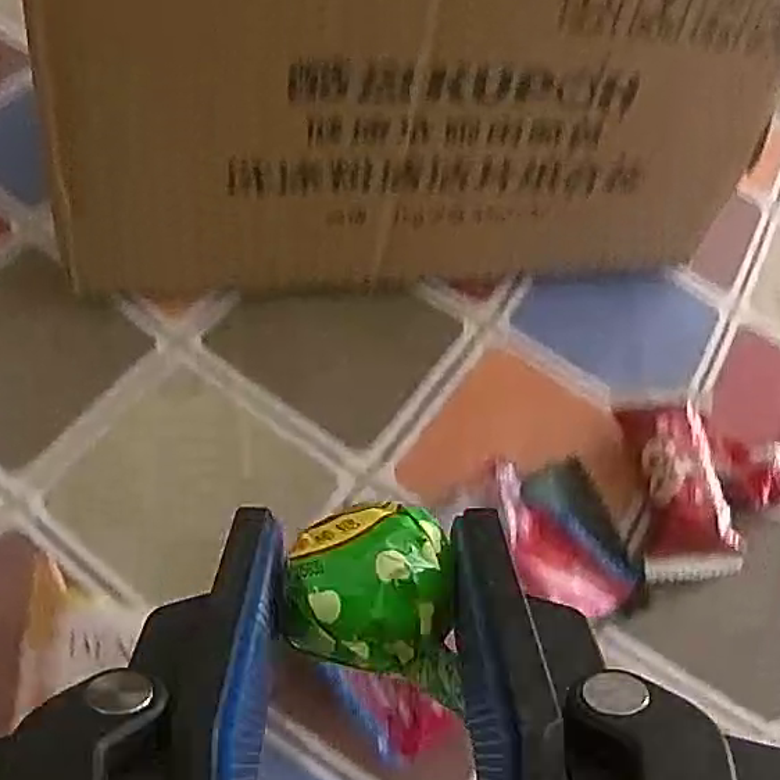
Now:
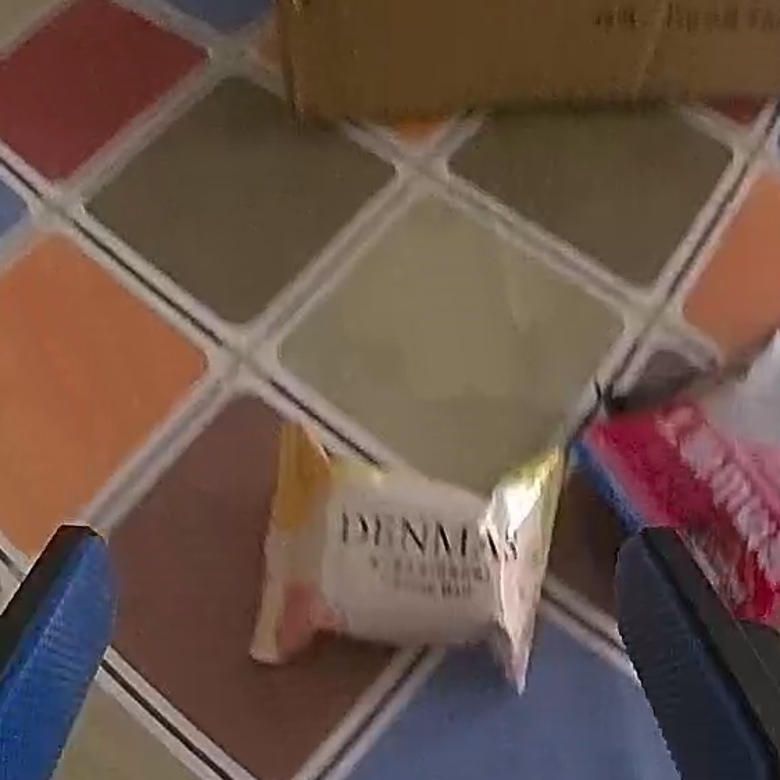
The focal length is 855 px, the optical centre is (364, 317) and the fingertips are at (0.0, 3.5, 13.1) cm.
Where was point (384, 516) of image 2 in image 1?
[103, 638]
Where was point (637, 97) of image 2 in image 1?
[375, 279]
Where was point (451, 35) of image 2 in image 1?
[200, 231]
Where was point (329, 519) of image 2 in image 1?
[62, 639]
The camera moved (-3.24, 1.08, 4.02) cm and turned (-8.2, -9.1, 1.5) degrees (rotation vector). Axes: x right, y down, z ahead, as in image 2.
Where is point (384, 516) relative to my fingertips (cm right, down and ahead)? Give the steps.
Match in image 1: (103, 638)
Lens distortion: too large to triangulate
Depth by eye ≈ 15.7 cm
Right of the camera = (x - centre x) × depth / focal length = (384 - 364) × 15.7 / 855 = 0.4 cm
Down from the camera = (y - centre y) × depth / focal length = (516 - 317) × 15.7 / 855 = 3.7 cm
Offset = (right, down, depth) - fingertips = (0.4, 3.7, 15.7) - (0.0, 3.5, 13.1) = (0.4, 0.2, 2.6) cm
Between the fingers? no
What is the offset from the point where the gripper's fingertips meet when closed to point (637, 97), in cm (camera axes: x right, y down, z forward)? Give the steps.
Match in image 1: (375, 279)
Lens distortion: too large to triangulate
Depth by eye ≈ 23.6 cm
Right of the camera ≈ 8.0 cm
Down from the camera ≈ -6.5 cm
Offset = (right, down, depth) - fingertips = (8.0, -6.5, 23.6) - (0.0, 3.5, 13.1) = (8.0, -10.0, 10.5) cm
Between the fingers? no
